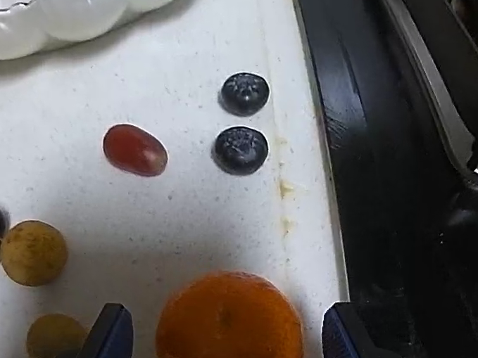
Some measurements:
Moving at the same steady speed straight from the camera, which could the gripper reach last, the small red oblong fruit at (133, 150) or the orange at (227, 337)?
the small red oblong fruit

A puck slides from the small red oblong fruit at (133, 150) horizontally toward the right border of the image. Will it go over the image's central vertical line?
yes

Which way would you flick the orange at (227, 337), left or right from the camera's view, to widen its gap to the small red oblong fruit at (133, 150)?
right

